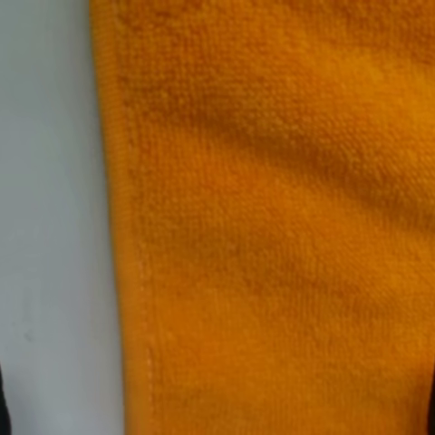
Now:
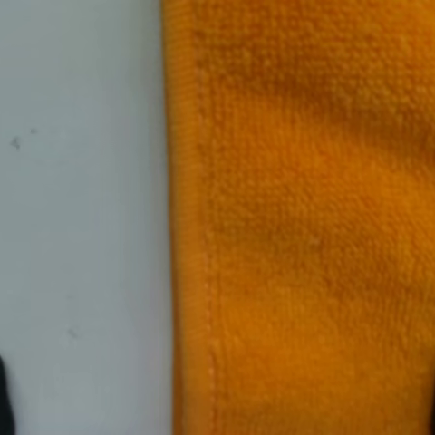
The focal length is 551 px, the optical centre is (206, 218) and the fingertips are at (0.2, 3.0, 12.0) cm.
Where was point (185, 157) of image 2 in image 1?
[118, 180]
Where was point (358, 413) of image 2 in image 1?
[280, 396]
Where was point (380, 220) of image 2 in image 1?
[285, 227]
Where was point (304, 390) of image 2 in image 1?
[231, 376]
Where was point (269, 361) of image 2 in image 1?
[200, 352]
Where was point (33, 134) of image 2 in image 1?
out of view
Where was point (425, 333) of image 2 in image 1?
[333, 324]
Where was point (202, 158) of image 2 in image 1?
[133, 180]
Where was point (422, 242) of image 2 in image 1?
[321, 244]
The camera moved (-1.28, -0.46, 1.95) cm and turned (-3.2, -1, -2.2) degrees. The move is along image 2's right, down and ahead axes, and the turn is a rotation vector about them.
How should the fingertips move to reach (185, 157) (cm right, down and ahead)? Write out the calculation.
Same point in image 1: (118, 180)
Lens distortion: small
With the camera's turn undone = (118, 180) rotated by (3.2, 1, 2.2) degrees = (129, 146)
Disparity in x = 129 - 185 = -56 px
Pixels from centre = 129 - 206 = -77 px
Depth = (focal length * move right - pixels from centre * move ahead) / disparity = (551 * (-1.28) - (-77) * 1.95) / (-56) = (-705.28 - (-150.15)) / (-56) = -555.13 / (-56) = 9.9 cm
Right of the camera = (x - centre x) * depth / focal length = (185 - 206) * 9.9 / 551 = -0.4 cm
Down from the camera = (y - centre y) * depth / focal length = (157 - 218) * 9.9 / 551 = -1.1 cm
Offset = (right, down, depth) - fingertips = (-0.4, -1.1, 9.9) - (0.2, 3.0, 12.0) = (-0.6, -4.1, -2.1) cm
Between the fingers? no
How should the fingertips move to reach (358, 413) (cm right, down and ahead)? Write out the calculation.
Same point in image 1: (280, 396)
Lens distortion: small
With the camera's turn undone = (280, 396) rotated by (3.2, 1, 2.2) degrees = (282, 366)
Disparity in x = 282 - 358 = -76 px
Pixels from centre = 282 - 206 = 76 px
Depth = (focal length * move right - pixels from centre * move ahead) / disparity = (551 * (-1.28) - 76 * 1.95) / (-76) = (-705.28 - 148.2) / (-76) = -853.48 / (-76) = 11.2 cm
Right of the camera = (x - centre x) * depth / focal length = (358 - 206) * 11.2 / 551 = 3.1 cm
Down from the camera = (y - centre y) * depth / focal length = (413 - 218) * 11.2 / 551 = 4.0 cm
Offset = (right, down, depth) - fingertips = (3.1, 4.0, 11.2) - (0.2, 3.0, 12.0) = (2.9, 1.0, -0.8) cm
Between the fingers? maybe
